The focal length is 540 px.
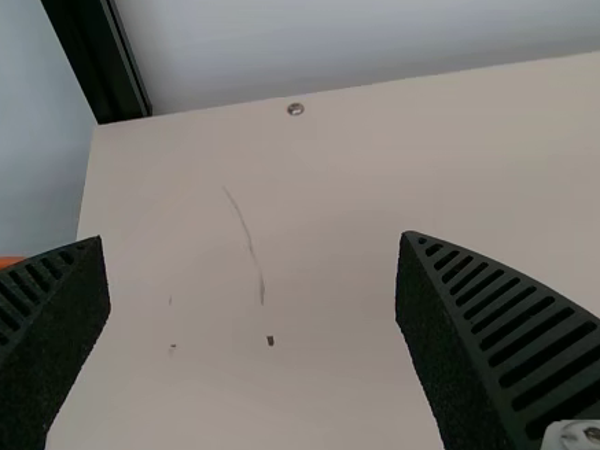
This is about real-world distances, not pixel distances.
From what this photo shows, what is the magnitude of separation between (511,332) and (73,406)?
27.6 cm

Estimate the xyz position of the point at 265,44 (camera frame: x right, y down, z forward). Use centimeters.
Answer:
(-3.0, -15.8, 47.2)

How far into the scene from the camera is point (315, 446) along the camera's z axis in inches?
10.85

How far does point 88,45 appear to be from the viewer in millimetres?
399

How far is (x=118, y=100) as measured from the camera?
44.2 cm

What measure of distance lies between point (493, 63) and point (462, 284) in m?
0.467

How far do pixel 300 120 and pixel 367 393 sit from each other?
23.2 cm

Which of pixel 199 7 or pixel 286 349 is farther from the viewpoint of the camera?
pixel 199 7

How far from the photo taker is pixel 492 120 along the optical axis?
421 mm

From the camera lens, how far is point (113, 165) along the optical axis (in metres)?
0.419

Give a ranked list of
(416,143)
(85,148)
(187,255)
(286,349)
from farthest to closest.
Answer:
(85,148) → (416,143) → (187,255) → (286,349)

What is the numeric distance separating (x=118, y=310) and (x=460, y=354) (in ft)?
0.929

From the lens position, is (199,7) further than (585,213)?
Yes

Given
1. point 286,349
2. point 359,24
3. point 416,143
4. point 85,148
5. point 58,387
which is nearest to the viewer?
point 58,387

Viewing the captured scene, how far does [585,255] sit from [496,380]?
296 mm

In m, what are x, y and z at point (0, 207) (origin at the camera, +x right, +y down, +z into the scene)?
(-0.326, -0.019, 0.571)

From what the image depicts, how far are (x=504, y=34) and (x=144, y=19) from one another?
1.046ft

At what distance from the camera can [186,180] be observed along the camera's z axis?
0.403 m

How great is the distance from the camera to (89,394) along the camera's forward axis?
0.301 meters

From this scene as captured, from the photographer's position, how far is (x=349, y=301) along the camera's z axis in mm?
329

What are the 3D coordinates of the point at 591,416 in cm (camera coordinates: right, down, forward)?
(4.1, 2.7, 7.5)

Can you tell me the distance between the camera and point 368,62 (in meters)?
0.499

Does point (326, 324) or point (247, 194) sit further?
point (247, 194)
